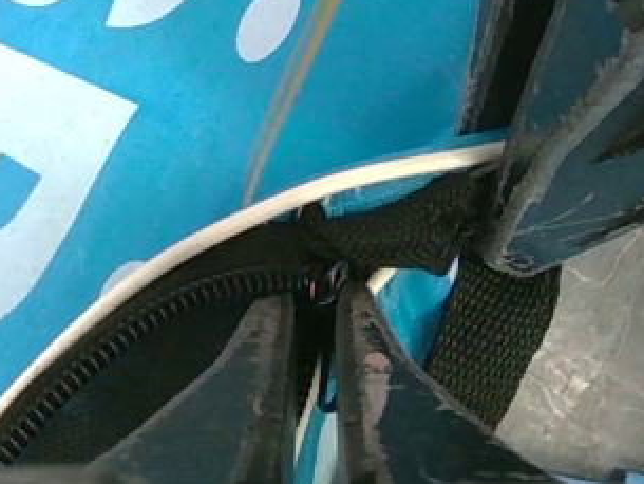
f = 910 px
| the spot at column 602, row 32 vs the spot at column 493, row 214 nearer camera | the spot at column 602, row 32 |
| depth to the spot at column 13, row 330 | 22.6cm |
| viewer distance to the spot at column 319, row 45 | 19.3cm |
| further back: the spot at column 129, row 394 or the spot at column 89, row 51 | the spot at column 89, row 51 |
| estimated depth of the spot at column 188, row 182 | 20.6cm |
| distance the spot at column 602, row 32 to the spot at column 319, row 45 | 10.6cm |
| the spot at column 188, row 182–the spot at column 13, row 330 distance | 6.1cm |
